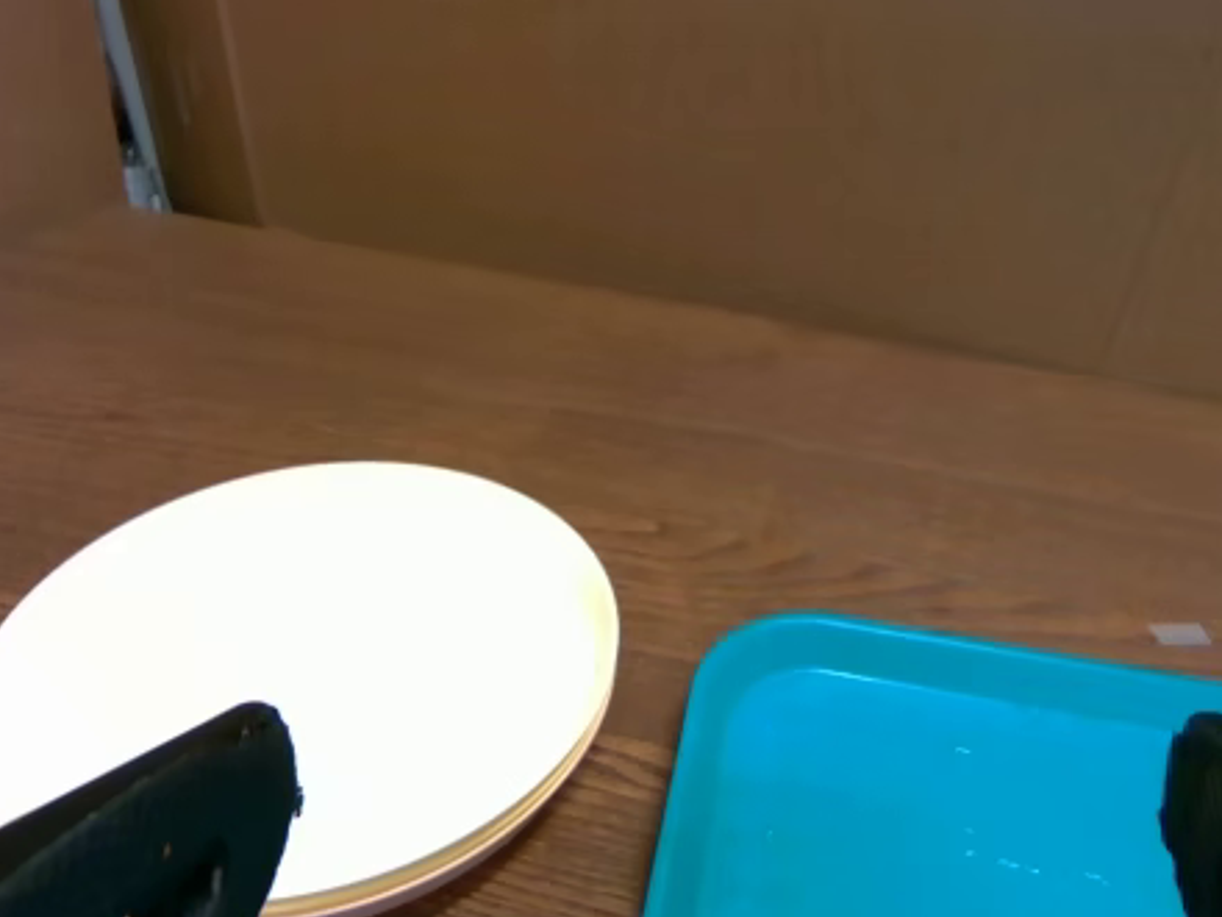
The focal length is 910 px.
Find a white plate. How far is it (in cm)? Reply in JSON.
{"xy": [373, 596], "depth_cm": 33.5}
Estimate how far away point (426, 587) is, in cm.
34.0
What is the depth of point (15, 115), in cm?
58.0
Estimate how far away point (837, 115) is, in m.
0.56
